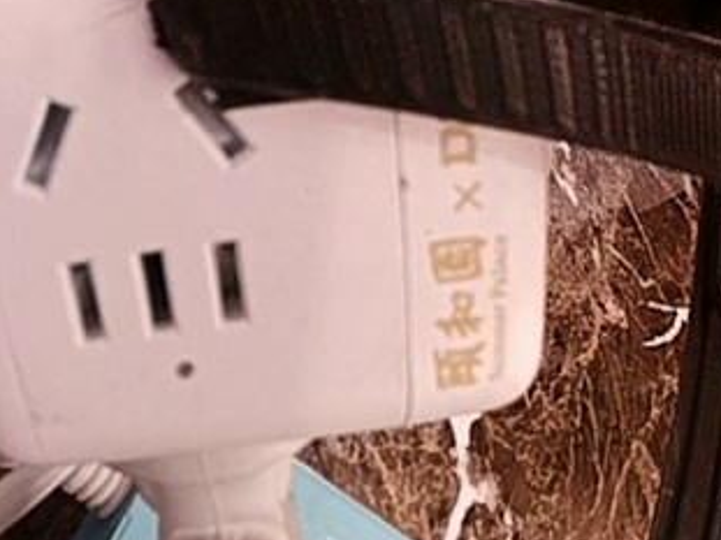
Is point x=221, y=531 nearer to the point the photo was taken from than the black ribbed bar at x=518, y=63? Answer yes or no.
No
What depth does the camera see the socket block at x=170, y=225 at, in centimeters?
It's roughly 6.5 cm from the lens.
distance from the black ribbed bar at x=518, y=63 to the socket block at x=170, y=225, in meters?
Roughly 0.031 m.
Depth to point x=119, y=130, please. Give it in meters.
Its depth is about 0.061 m.
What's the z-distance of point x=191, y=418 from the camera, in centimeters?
It's about 7.2 cm away.
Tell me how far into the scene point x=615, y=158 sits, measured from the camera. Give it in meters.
Its depth is about 0.384 m.
